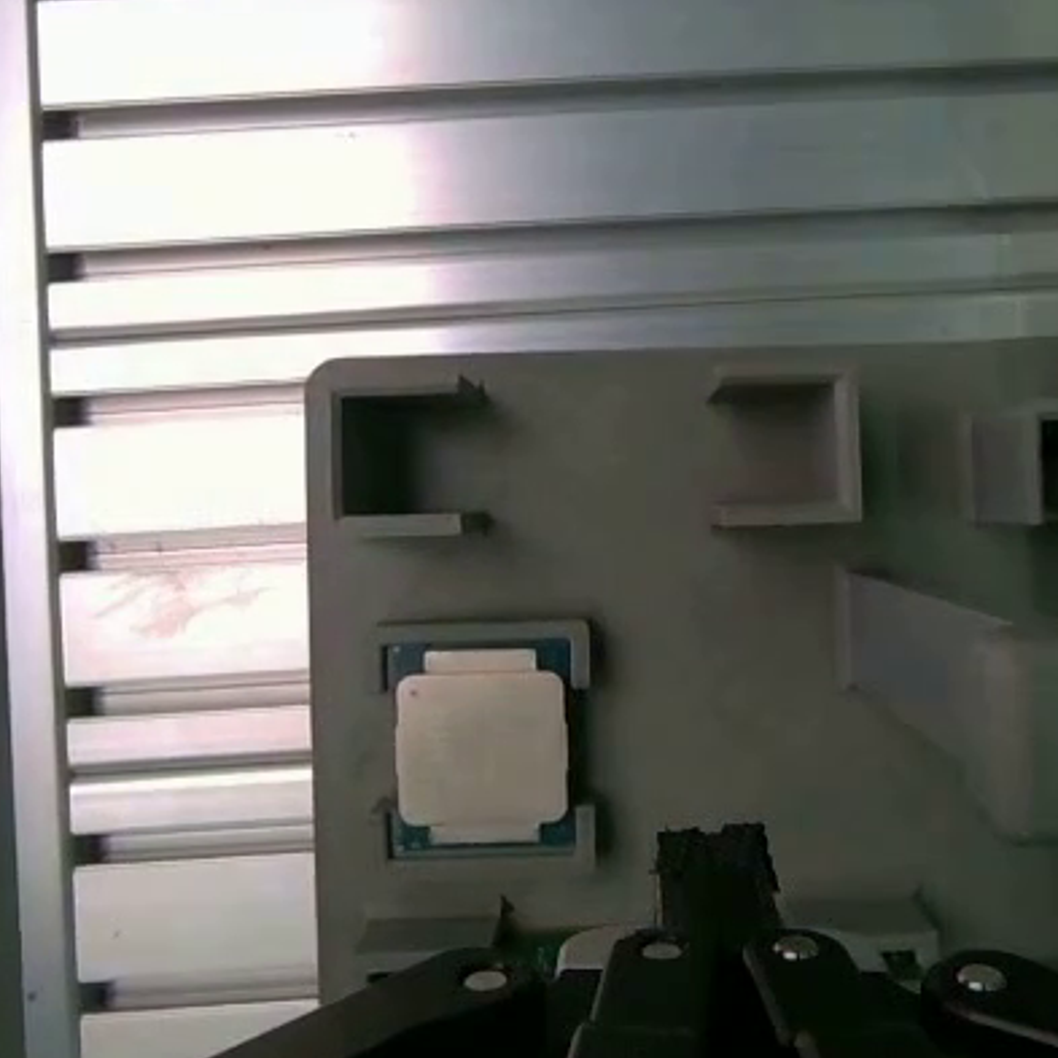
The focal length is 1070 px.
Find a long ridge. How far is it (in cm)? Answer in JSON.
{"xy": [1010, 701], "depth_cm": 15.0}
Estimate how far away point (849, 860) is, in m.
0.29
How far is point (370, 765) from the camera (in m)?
0.28
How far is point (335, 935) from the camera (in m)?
0.28
